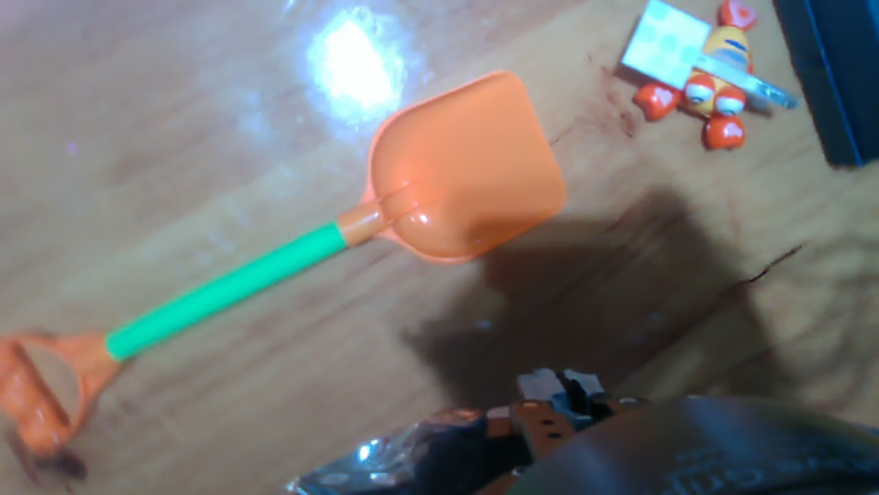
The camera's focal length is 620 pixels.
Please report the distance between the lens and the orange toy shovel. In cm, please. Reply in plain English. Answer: The orange toy shovel sits about 39.6 cm away.
